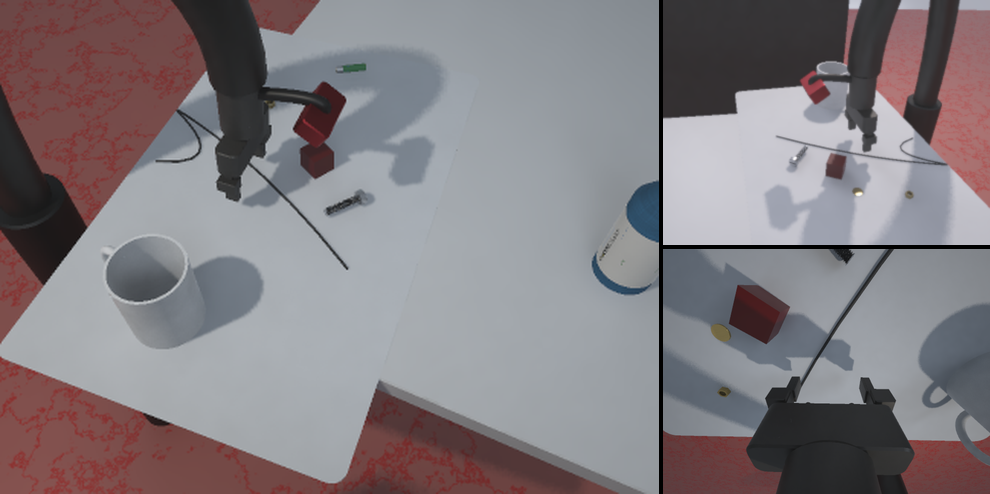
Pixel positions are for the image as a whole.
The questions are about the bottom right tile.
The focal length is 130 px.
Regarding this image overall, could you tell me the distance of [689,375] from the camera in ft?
0.570

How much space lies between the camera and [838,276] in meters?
0.111

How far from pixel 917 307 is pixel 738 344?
0.631ft

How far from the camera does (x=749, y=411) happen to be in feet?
0.697

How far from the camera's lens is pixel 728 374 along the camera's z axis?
17.1 centimetres

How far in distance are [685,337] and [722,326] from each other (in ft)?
0.167

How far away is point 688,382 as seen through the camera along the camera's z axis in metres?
0.180

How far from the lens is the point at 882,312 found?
0.415 feet

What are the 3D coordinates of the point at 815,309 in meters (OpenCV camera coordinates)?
(-0.011, -0.061, 0.126)

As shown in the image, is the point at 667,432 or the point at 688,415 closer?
the point at 688,415

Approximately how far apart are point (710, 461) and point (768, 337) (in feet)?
9.264

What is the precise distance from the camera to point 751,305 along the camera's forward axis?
97 millimetres

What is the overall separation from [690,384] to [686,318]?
9.9 cm

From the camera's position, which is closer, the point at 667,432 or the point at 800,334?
the point at 800,334

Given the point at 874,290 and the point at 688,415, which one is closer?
the point at 874,290

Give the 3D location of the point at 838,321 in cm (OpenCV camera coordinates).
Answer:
(1.3, -5.1, 12.9)

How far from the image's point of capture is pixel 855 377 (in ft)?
0.559
